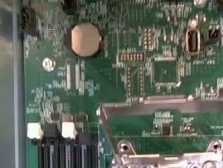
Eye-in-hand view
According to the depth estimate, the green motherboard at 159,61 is 0.201 m from the camera.
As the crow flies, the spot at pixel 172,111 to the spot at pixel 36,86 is 0.087 m.
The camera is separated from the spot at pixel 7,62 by 0.202 m.
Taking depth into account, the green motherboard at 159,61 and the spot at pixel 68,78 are 0.058 m apart.
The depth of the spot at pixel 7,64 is 0.202 m.
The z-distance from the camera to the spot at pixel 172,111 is 0.197 m.
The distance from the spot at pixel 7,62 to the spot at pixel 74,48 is 0.040 m.
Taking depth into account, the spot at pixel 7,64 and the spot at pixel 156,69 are 0.089 m apart.
